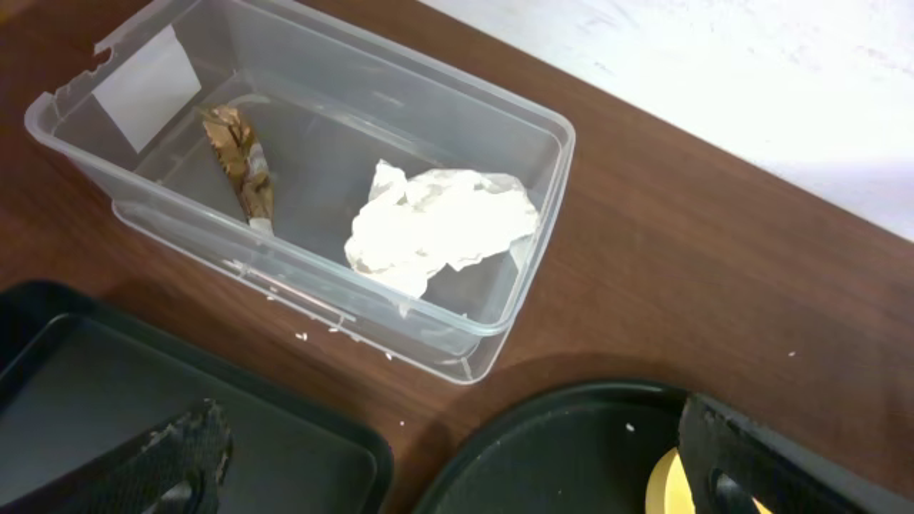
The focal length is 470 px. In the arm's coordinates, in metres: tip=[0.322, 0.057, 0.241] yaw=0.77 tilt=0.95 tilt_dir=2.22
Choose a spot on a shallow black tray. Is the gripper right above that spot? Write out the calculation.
Shallow black tray: pixel (100, 377)
Spot straight below the gripper: (393, 475)
Gap right in the picture ~ -0.200 m
Gap up in the picture ~ 0.057 m
Picture right, in the arm's axes = (cos(yaw), sin(yaw)) = (cos(0.77), sin(0.77)) = (0.718, 0.696)
Picture up, in the arm's axes = (-sin(yaw), cos(yaw)) = (-0.696, 0.718)
Move = gap right * picture right + gap up * picture up = -0.200 * (0.718, 0.696) + 0.057 * (-0.696, 0.718) = (-0.183, -0.098) m
Goal = tip + move = (0.322, 0.057) + (-0.183, -0.098) = (0.139, -0.041) m
Length of the move = sqrt((-0.183)**2 + (-0.098)**2) = 0.208 m
Lined up (within 0.02 m)? 0.208 >= 0.02, so no
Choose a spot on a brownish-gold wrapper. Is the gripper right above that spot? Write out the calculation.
Brownish-gold wrapper: pixel (230, 130)
Spot straight below the gripper: (393, 475)
Gap right in the picture ~ -0.156 m
Gap up in the picture ~ 0.260 m
Picture right, in the arm's axes = (cos(yaw), sin(yaw)) = (cos(0.77), sin(0.77)) = (0.718, 0.696)
Picture up, in the arm's axes = (-sin(yaw), cos(yaw)) = (-0.696, 0.718)
Move = gap right * picture right + gap up * picture up = -0.156 * (0.718, 0.696) + 0.260 * (-0.696, 0.718) = (-0.293, 0.078) m
Goal = tip + move = (0.322, 0.057) + (-0.293, 0.078) = (0.029, 0.135) m
Length of the move = sqrt((-0.293)**2 + 0.078**2) = 0.303 m
Lined up (within 0.02 m)? 0.303 >= 0.02, so no
